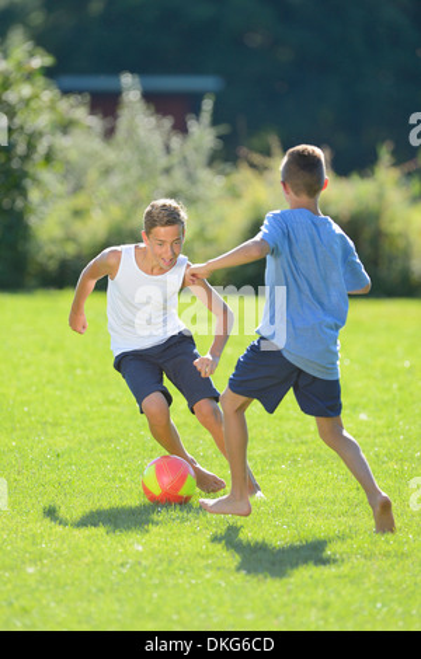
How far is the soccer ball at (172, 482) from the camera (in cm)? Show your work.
Opposite edges: (141, 479), (196, 479)
True size ≈ 29.3 cm
Size in the image = 196 − 141 = 55 px
Focal length ≈ 2050 px
Depth = focal length × true size / size in the image = 2050 × 29.3 / 55 = 1092.1 cm
